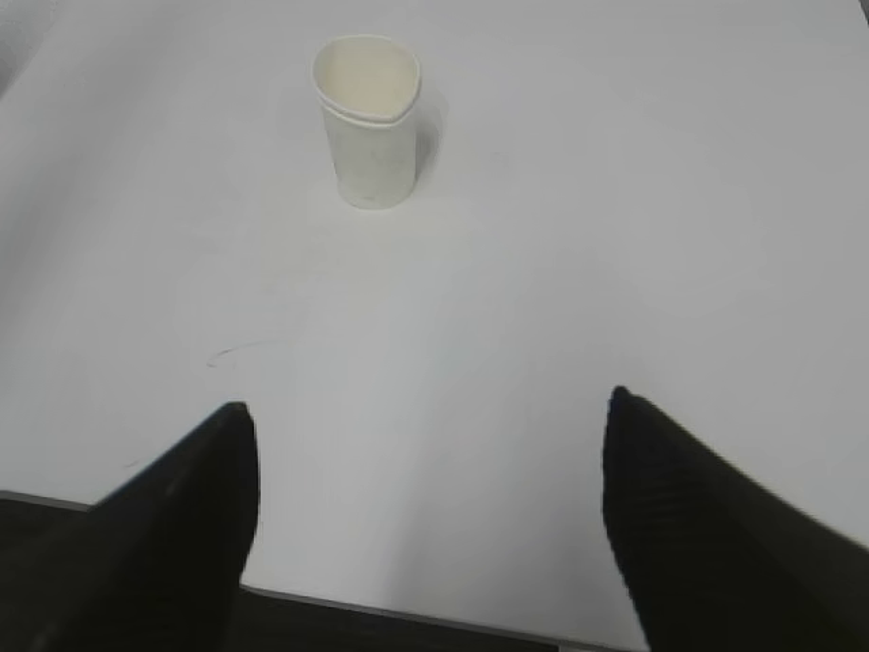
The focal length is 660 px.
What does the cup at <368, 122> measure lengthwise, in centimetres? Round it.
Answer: Around 11 centimetres.
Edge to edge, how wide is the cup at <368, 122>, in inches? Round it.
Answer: Around 2 inches.
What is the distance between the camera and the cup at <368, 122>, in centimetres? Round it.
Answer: Around 38 centimetres.
